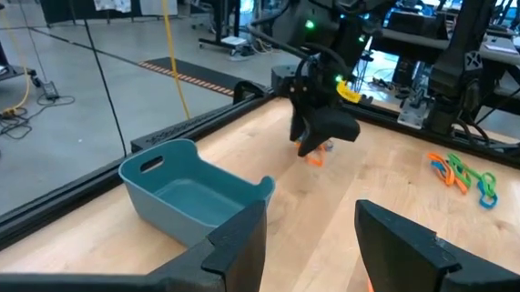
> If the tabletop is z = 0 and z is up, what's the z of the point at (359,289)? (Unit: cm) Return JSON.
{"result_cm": 0.0}
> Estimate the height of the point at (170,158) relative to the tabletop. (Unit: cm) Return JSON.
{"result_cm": 4.1}
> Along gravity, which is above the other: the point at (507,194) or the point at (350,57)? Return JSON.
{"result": "point at (350,57)"}
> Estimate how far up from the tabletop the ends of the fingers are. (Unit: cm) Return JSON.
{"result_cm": 17.5}
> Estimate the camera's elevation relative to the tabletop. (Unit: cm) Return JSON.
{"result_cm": 24.9}
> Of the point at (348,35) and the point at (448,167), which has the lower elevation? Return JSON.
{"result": "point at (448,167)"}
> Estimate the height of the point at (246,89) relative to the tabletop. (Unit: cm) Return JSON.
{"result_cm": 2.1}
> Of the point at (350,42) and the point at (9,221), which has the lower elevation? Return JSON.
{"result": "point at (9,221)"}
